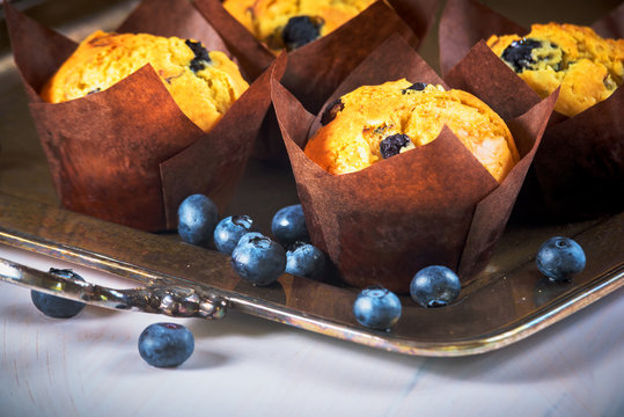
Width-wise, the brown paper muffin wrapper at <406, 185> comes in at 7.7 centimeters.
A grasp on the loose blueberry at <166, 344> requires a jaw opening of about 1.5 centimeters.
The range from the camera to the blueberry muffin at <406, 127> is 36.0 centimeters.
